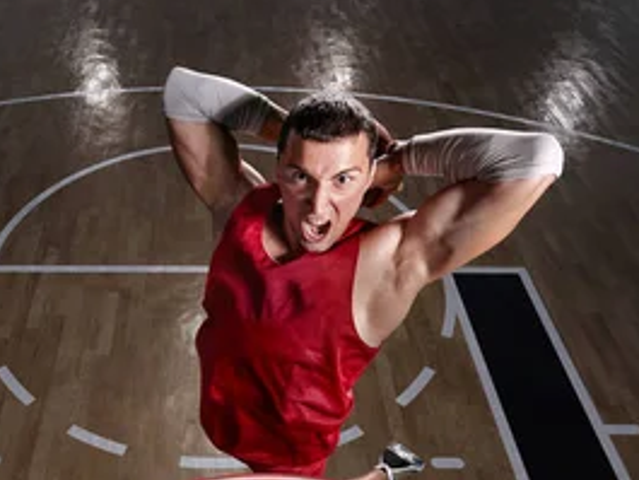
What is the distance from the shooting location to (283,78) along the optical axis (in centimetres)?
807

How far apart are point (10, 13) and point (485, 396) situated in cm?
687

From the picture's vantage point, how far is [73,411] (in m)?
4.47

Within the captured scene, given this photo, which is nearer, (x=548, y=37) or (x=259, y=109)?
(x=259, y=109)

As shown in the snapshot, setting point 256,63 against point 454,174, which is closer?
point 454,174

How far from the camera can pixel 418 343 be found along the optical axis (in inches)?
201

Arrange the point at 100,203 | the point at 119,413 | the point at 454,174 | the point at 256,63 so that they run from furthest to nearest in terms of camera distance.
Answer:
1. the point at 256,63
2. the point at 100,203
3. the point at 119,413
4. the point at 454,174

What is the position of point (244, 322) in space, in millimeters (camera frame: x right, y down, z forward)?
(-238, 259, 2812)

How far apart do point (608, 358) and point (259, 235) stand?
3.04 m

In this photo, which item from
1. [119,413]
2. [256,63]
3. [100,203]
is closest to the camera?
[119,413]

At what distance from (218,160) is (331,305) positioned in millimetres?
601

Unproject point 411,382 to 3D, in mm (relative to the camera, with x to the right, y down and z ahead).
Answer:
(477, 757, 4835)

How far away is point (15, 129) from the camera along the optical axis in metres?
7.05

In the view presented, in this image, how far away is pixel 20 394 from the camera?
4.54 meters

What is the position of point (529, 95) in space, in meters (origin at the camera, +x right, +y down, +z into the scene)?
(1.79, -1.25, 8.01)

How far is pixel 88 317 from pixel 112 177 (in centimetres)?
166

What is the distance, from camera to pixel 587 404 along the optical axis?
481 cm

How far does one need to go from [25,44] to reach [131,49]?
1.07 meters

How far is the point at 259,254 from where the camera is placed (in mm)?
2731

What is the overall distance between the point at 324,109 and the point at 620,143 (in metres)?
5.48

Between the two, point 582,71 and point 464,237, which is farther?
point 582,71

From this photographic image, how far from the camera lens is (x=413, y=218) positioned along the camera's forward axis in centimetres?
275

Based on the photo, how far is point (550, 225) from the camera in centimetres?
627
